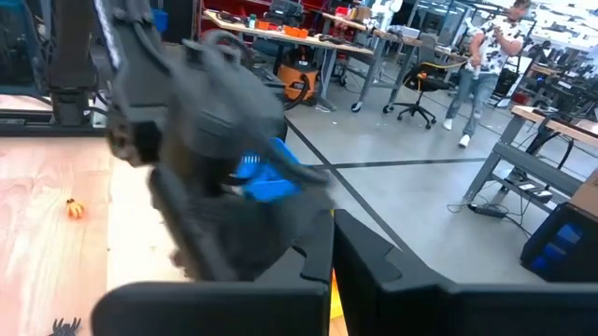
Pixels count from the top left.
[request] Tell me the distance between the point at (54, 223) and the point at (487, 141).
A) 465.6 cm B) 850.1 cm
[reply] A
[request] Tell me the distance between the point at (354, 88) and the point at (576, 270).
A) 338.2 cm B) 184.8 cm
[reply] A
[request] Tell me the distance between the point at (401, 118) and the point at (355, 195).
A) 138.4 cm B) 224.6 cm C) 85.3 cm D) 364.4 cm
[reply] B
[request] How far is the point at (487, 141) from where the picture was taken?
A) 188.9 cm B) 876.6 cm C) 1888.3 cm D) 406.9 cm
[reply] D
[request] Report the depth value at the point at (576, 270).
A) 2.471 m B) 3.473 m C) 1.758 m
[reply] C
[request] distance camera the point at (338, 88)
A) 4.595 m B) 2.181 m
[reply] A
